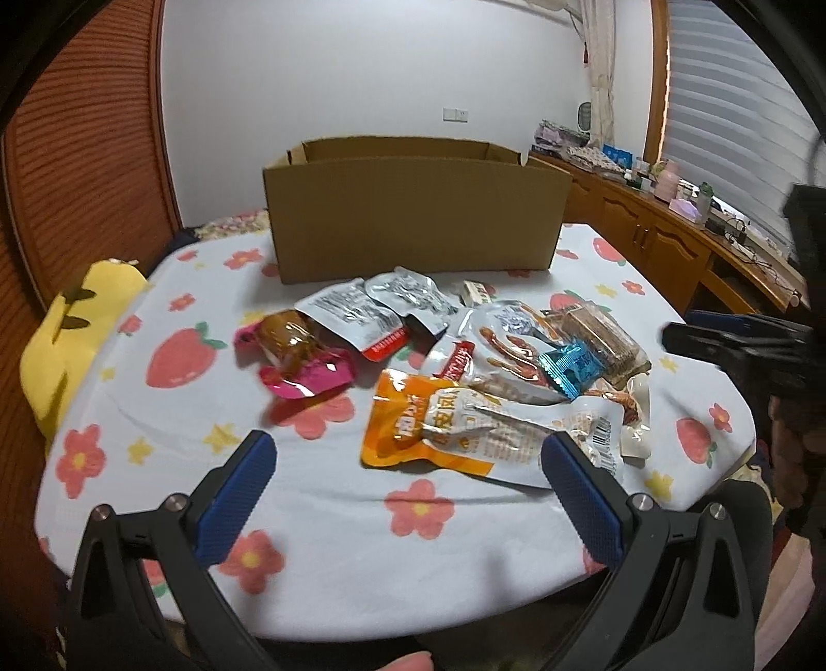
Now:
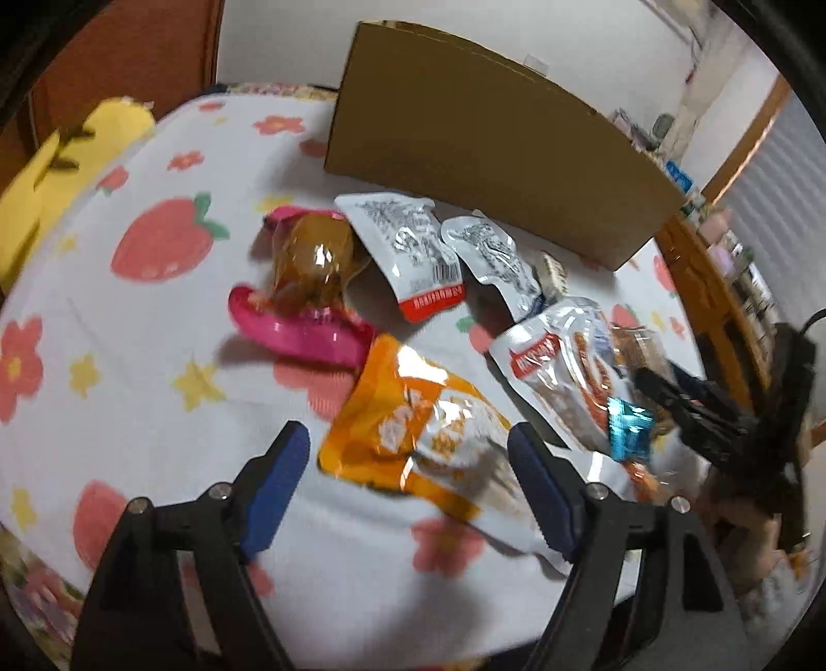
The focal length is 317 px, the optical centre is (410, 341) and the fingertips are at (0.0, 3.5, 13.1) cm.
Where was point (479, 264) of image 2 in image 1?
[399, 303]
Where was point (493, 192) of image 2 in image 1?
[415, 252]
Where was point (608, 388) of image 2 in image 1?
[532, 352]
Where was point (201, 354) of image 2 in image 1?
[225, 418]
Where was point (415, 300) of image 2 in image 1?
[373, 347]
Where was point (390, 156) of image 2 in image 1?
[323, 257]
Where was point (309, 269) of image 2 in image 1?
[292, 343]
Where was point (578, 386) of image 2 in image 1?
[503, 367]
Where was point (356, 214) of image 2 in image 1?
[311, 310]
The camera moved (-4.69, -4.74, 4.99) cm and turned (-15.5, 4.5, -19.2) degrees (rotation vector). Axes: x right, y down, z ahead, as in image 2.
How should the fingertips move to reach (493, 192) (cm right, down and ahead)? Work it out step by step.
Match in image 1: (415, 252)
Lens distortion: too large to triangulate
Estimated depth: about 22.4 cm
Right of the camera: about 6.6 cm
Down from the camera: about -11.7 cm
Offset = (right, down, depth) - fingertips = (6.6, -11.7, 22.4) - (0.0, 3.5, 13.1) = (6.6, -15.2, 9.3) cm
Would the fingertips close on that exact spot? no
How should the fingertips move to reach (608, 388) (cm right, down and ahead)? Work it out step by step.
Match in image 1: (532, 352)
Lens distortion: too large to triangulate
Estimated depth: about 16.0 cm
Right of the camera: about 11.8 cm
Down from the camera: about 2.8 cm
Offset = (right, down, depth) - fingertips = (11.8, 2.8, 16.0) - (0.0, 3.5, 13.1) = (11.8, -0.7, 2.9) cm
Would the fingertips close on that exact spot? no
